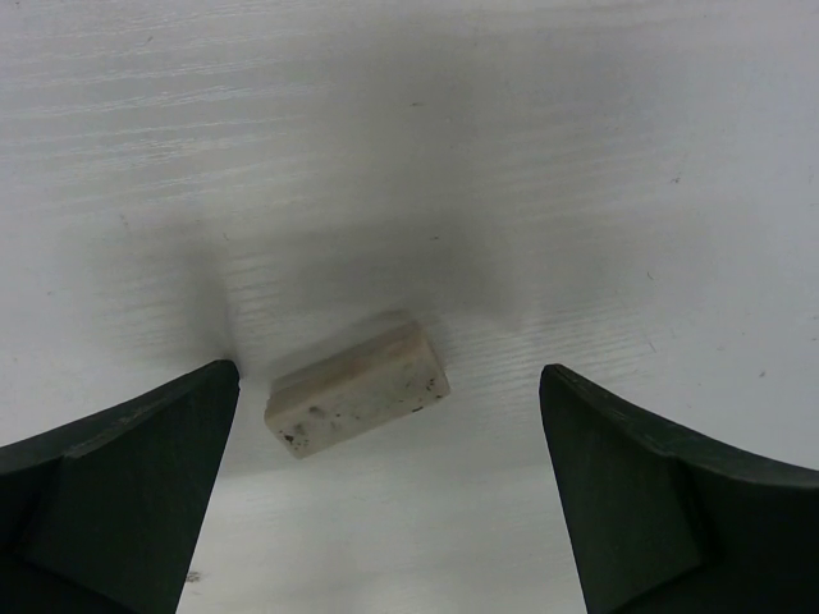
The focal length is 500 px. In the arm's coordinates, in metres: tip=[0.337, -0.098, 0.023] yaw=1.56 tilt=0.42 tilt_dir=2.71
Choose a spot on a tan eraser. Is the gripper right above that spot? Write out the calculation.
Tan eraser: at (357, 386)
Where the gripper would land: (385, 371)
Offset right in the picture ≈ -0.009 m
Offset up in the picture ≈ -0.001 m
Picture right, in the arm's axes = (cos(yaw), sin(yaw)) = (cos(1.56), sin(1.56)) = (0.011, 1.000)
Picture up, in the arm's axes = (-sin(yaw), cos(yaw)) = (-1.000, 0.011)
Move = offset right × picture right + offset up × picture up = -0.009 × (0.011, 1.000) + (-0.001) × (-1.000, 0.011) = (0.001, -0.009) m
New position = tip + move = (0.337, -0.098) + (0.001, -0.009) = (0.338, -0.107) m
Distance to move = √(0.001² + (-0.009)²) = 0.009 m
Lined up (within 0.02 m)? 0.009 < 0.02, so yes
